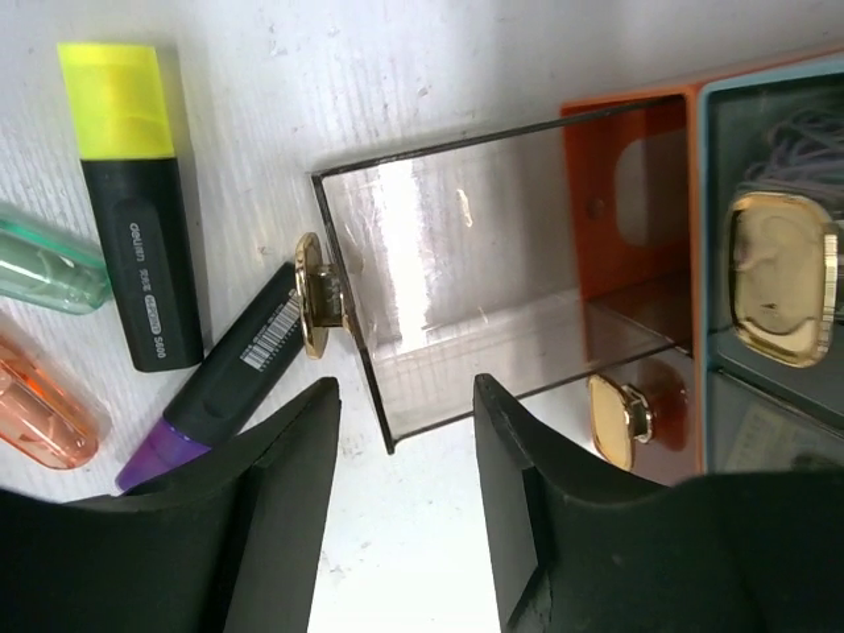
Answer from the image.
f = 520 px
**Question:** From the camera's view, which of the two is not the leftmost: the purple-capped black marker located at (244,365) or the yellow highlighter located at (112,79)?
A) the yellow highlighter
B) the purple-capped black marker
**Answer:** B

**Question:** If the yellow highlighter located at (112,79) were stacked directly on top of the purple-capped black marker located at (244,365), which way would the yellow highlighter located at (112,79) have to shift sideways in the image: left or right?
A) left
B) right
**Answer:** B

